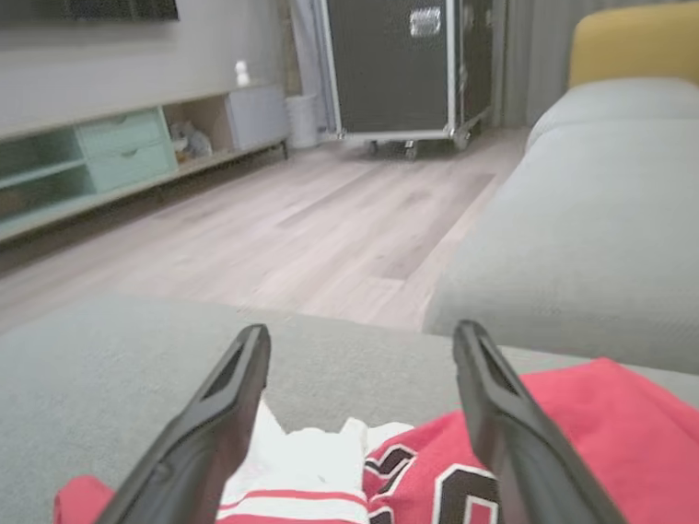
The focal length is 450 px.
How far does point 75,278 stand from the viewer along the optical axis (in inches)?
64.68

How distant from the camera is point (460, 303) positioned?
1.824ft

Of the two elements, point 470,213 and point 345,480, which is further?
point 470,213

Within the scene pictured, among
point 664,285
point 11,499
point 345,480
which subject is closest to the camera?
point 345,480

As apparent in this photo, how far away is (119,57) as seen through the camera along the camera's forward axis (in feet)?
7.900

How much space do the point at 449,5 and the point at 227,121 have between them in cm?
130.6

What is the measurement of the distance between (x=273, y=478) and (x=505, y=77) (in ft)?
11.630

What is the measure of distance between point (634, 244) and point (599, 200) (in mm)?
160

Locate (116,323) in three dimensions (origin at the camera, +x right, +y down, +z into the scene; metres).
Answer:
(-0.256, 0.068, 0.497)

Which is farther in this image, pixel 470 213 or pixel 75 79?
pixel 75 79

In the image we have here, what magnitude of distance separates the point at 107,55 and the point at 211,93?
20.50 inches

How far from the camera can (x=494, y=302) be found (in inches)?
20.99

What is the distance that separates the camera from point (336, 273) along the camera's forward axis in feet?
4.674

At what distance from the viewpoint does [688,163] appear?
2.652ft

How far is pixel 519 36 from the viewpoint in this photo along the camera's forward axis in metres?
3.131

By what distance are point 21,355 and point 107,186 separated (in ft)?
5.892

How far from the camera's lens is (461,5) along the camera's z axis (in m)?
2.342

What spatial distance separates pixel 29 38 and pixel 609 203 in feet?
7.942

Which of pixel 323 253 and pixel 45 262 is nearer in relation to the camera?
pixel 323 253

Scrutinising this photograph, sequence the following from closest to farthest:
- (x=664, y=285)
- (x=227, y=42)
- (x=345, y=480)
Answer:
(x=345, y=480) < (x=664, y=285) < (x=227, y=42)

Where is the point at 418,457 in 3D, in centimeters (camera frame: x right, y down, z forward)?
(3.4, 9.7, 21.7)

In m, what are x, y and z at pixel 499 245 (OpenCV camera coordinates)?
(0.202, -0.021, 0.611)

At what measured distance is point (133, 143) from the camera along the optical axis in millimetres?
2136
